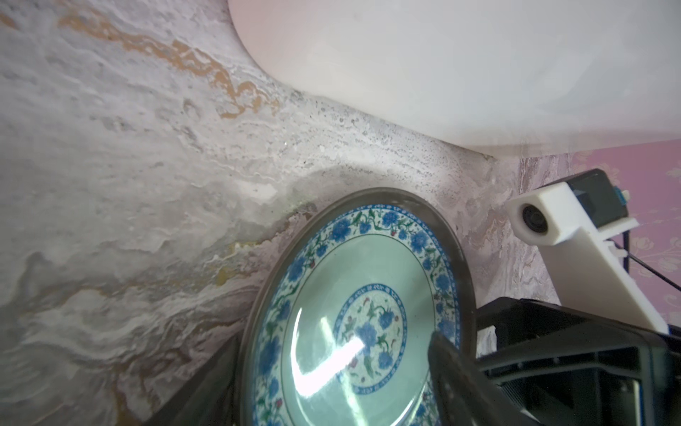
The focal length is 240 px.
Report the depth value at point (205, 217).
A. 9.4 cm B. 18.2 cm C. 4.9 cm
A
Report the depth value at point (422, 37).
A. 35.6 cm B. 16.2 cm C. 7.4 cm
C
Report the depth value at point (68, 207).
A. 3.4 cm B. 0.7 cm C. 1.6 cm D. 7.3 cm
D
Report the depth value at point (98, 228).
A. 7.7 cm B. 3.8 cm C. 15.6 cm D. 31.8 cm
A
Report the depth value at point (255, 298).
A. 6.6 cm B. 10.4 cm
B
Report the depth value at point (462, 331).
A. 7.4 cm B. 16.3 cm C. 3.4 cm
B
